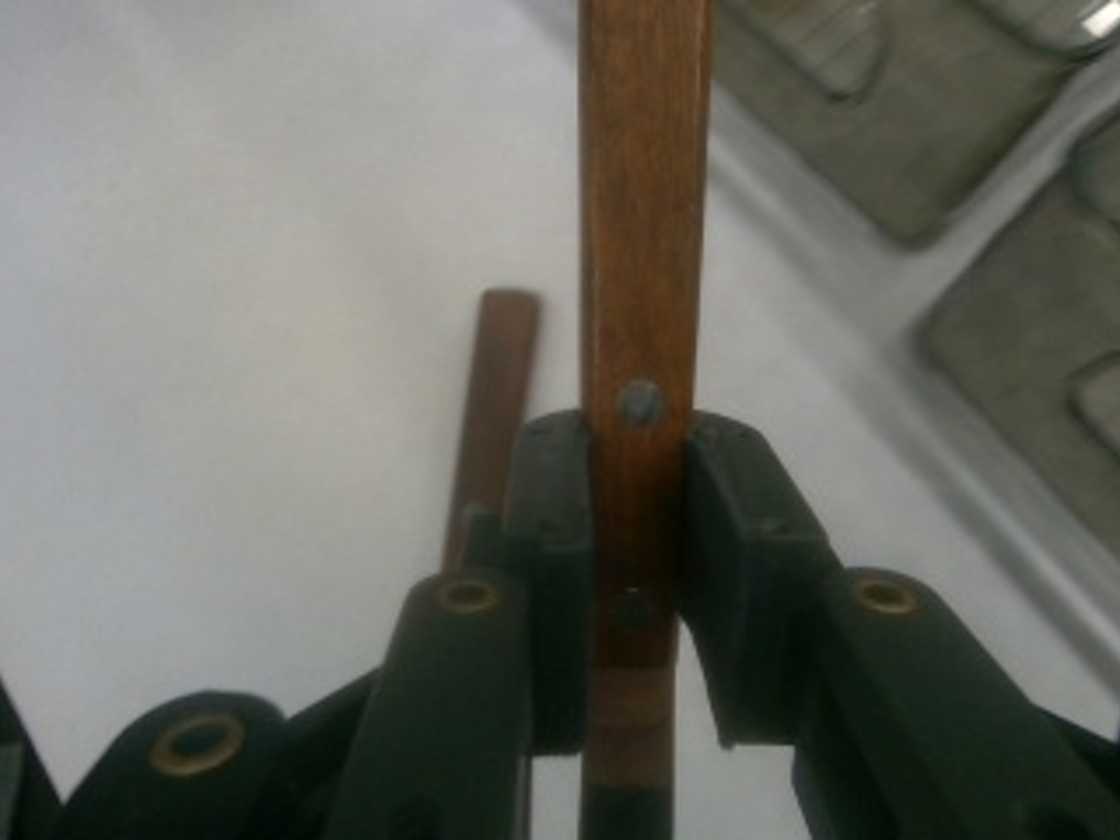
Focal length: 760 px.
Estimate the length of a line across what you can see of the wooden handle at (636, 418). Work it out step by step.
Actual span ≈ 1.2 cm
Endpoints: (586, 418), (687, 418)
Span in pixels = 687 − 586 = 101 px
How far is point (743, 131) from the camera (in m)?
0.223
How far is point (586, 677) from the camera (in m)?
0.075
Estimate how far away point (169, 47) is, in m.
0.242
